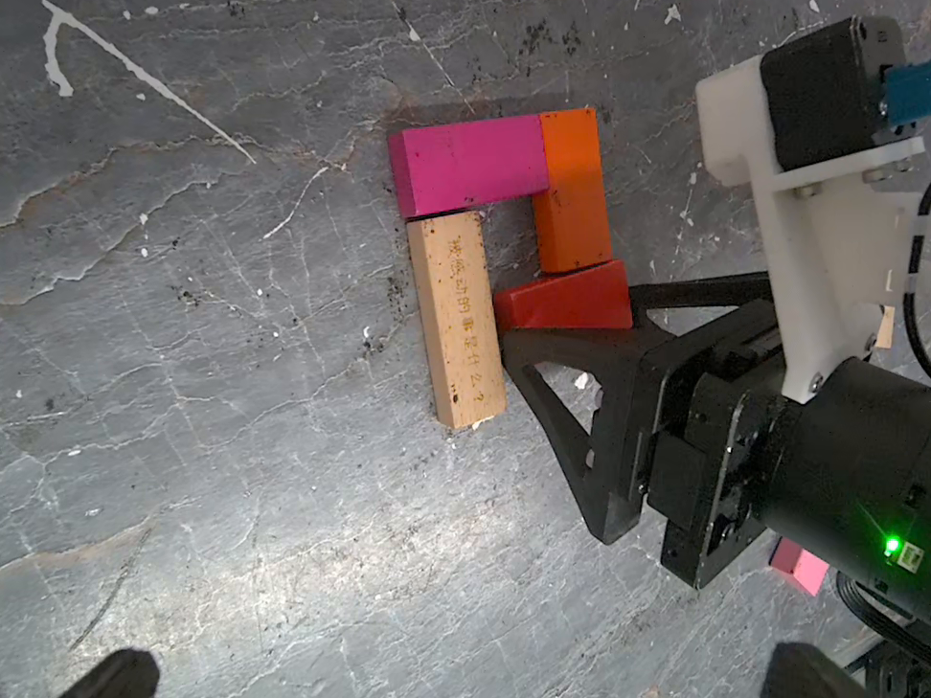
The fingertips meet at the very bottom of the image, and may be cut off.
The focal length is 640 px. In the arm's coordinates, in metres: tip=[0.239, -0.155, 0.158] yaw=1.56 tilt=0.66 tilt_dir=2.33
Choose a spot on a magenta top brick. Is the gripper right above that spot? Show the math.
Magenta top brick: pixel (462, 166)
Where the gripper would land: (255, 476)
Offset right in the image: about 0.071 m
Offset up in the image: about 0.104 m
Image right, in the arm's axes = (cos(yaw), sin(yaw)) = (cos(1.56), sin(1.56)) = (0.011, 1.000)
Image up, in the arm's axes = (-sin(yaw), cos(yaw)) = (-1.000, 0.011)
Move = offset right * image right + offset up * image up = 0.071 * (0.011, 1.000) + 0.104 * (-1.000, 0.011) = (-0.103, 0.072) m
New position = tip + move = (0.239, -0.155) + (-0.103, 0.072) = (0.136, -0.083) m
Distance to move = sqrt((-0.103)^2 + 0.072^2) = 0.126 m
Lined up (within 0.02 m)? 0.126 >= 0.02, so no
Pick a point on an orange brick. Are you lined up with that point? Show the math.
Orange brick: pixel (571, 209)
Where the gripper would land: (255, 476)
Offset right in the image: about 0.123 m
Offset up in the image: about 0.093 m
Image right, in the arm's axes = (cos(yaw), sin(yaw)) = (cos(1.56), sin(1.56)) = (0.011, 1.000)
Image up, in the arm's axes = (-sin(yaw), cos(yaw)) = (-1.000, 0.011)
Move = offset right * image right + offset up * image up = 0.123 * (0.011, 1.000) + 0.093 * (-1.000, 0.011) = (-0.092, 0.124) m
New position = tip + move = (0.239, -0.155) + (-0.092, 0.124) = (0.147, -0.031) m
Distance to move = sqrt((-0.092)^2 + 0.124^2) = 0.154 m
Lined up (within 0.02 m)? 0.154 >= 0.02, so no
